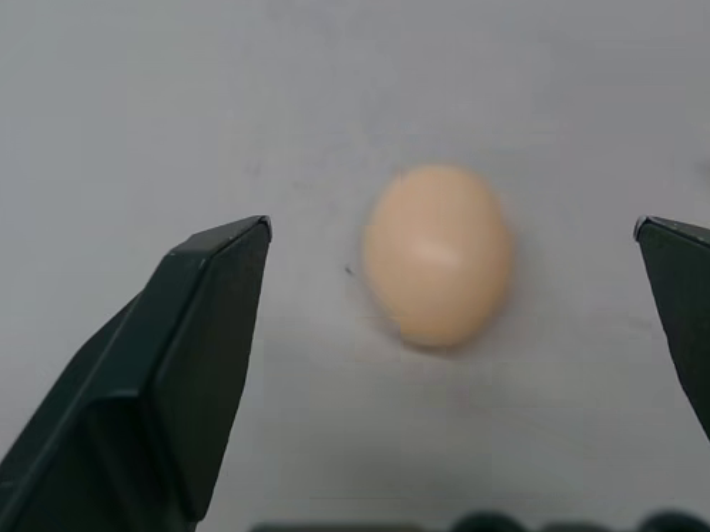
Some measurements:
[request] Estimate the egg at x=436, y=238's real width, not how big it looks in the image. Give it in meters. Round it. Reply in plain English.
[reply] Something like 0.04 m.
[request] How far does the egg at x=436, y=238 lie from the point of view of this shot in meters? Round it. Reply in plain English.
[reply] Somewhere near 0.14 m.
